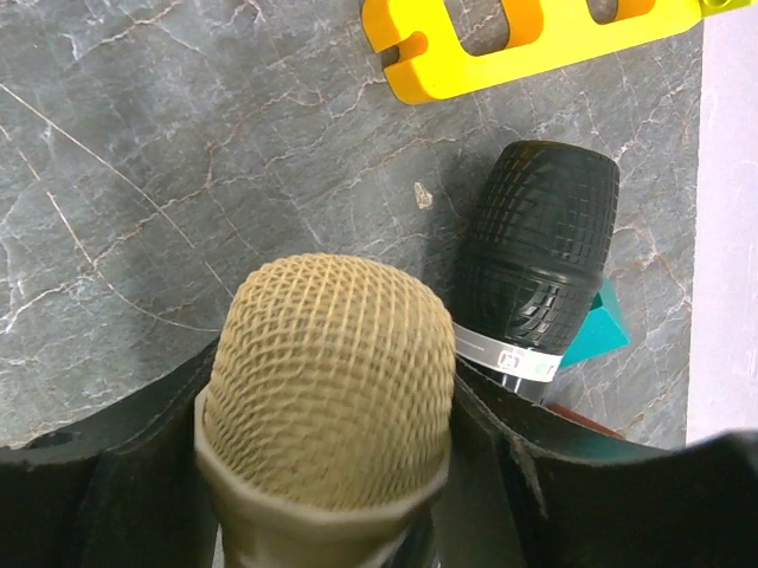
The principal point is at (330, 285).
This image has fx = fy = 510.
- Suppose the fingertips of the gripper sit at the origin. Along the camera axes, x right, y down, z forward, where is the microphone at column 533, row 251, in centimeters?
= 6.0, -2.7, -0.2
